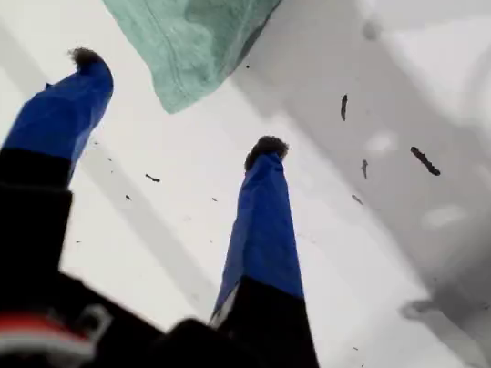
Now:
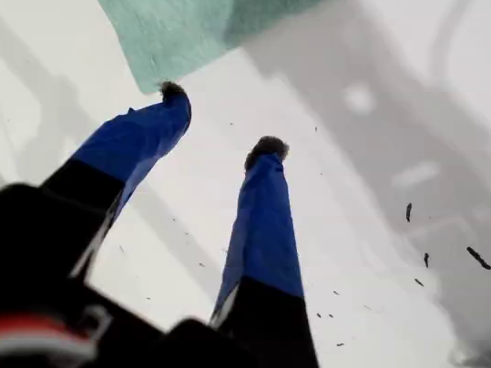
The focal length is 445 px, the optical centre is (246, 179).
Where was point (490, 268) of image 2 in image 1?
[439, 173]
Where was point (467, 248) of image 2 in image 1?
[411, 148]
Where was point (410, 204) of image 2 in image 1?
[345, 96]
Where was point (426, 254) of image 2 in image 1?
[365, 161]
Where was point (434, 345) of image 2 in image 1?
[376, 281]
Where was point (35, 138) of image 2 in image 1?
out of view
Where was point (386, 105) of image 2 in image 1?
out of view
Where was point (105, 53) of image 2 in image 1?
out of view
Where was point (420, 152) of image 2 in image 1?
[354, 18]
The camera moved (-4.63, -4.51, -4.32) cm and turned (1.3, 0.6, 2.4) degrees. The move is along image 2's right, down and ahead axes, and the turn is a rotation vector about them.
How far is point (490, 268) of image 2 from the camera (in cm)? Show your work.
Match in image 1: (439, 173)
Lens distortion: small
Without the rotation = (439, 173) rotated by (-1.3, -0.6, -2.4) degrees = (433, 175)
Parallax in y = 175 − 268 = -93 px
Pixels from centre = 175 − 179 = -4 px
Depth = (focal length × move down − pixels from centre × move ahead) / parallax = (445 × (-4.51) − (-4) × (-4.32)) / (-93) = (-2006.95 − 17.28) / (-93) = -2024.23 / (-93) = 21.8 cm
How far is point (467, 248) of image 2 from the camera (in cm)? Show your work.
Match in image 1: (411, 148)
Lens distortion: small
Without the rotation = (411, 148) rotated by (-1.3, -0.6, -2.4) degrees = (404, 151)
Parallax in y = 151 − 248 = -97 px
Pixels from centre = 151 − 179 = -28 px
Depth = (focal length × move down − pixels from centre × move ahead) / parallax = (445 × (-4.51) − (-28) × (-4.32)) / (-97) = (-2006.95 − 120.96) / (-97) = -2127.91 / (-97) = 21.9 cm
